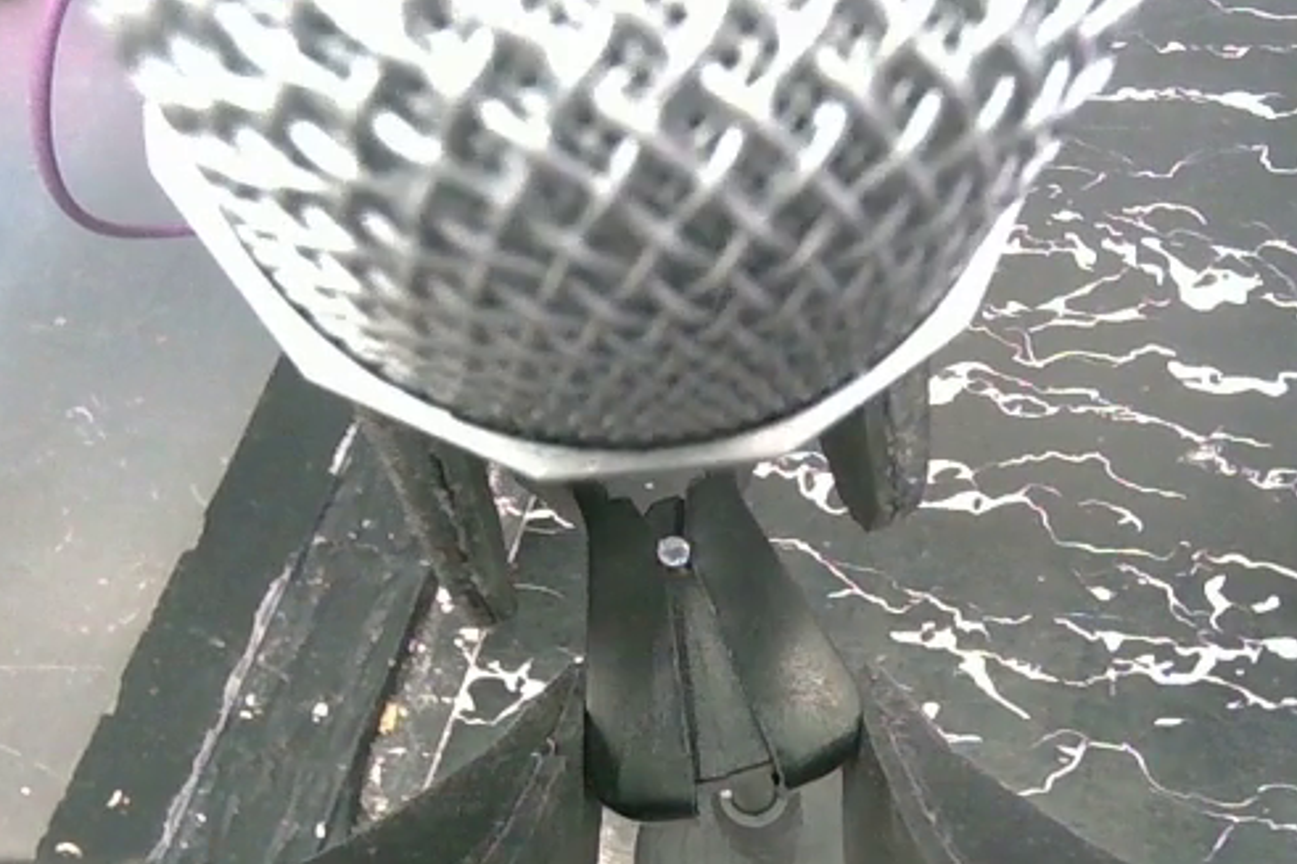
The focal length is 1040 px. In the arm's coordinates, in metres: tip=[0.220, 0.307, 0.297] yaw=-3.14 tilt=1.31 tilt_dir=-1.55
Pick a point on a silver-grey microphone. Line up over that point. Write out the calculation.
Silver-grey microphone: pixel (606, 178)
Spot straight below the gripper: (728, 689)
Offset right in the image ~ 0.000 m
Offset up in the image ~ -0.002 m
Image right, in the arm's axes = (cos(yaw), sin(yaw)) = (cos(-3.14), sin(-3.14)) = (-1.000, -0.002)
Image up, in the arm's axes = (-sin(yaw), cos(yaw)) = (0.002, -1.000)
Move = offset right * image right + offset up * image up = 0.000 * (-1.000, -0.002) + (-0.002) * (0.002, -1.000) = (0.000, 0.002) m
Target = tip + move = (0.220, 0.307) + (0.000, 0.002) = (0.220, 0.309) m
Distance to move = sqrt(0.000**2 + 0.002**2) = 0.002 m
Already lined up (within 0.02 m)? 0.002 < 0.02, so yes
